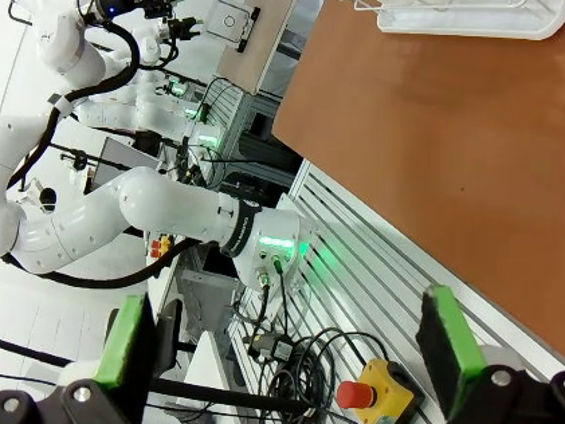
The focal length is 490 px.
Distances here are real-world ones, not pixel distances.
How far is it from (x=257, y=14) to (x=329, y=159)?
1.717m

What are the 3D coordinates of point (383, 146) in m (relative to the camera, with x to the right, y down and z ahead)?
(0.158, -0.102, 0.748)

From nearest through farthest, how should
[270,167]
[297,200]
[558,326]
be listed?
[558,326] → [297,200] → [270,167]

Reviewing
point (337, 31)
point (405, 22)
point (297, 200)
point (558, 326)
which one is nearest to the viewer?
point (558, 326)

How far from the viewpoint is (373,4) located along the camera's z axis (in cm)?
89.3

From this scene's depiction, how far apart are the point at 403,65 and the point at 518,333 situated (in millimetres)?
482

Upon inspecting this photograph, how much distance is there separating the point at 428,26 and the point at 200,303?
1946 millimetres

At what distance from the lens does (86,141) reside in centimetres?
329.4

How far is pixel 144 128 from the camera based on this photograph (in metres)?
2.120

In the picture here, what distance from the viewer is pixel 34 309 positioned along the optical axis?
117.04 inches

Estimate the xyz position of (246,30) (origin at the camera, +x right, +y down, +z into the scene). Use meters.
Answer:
(-0.192, -0.941, 2.398)

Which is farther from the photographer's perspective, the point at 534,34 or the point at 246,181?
the point at 246,181

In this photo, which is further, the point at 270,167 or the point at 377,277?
the point at 270,167

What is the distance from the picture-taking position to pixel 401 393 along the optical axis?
59.4 cm

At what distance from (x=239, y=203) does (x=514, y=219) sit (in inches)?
26.07

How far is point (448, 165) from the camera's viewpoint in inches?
23.02

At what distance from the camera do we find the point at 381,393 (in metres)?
0.600

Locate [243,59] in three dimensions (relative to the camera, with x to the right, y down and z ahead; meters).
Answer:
(-0.192, -0.739, 2.281)

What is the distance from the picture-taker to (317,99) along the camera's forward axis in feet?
3.515

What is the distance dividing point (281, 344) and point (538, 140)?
2.137 ft

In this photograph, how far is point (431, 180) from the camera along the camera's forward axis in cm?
61.4

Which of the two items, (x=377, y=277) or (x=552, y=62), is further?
(x=377, y=277)

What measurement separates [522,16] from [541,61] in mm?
73
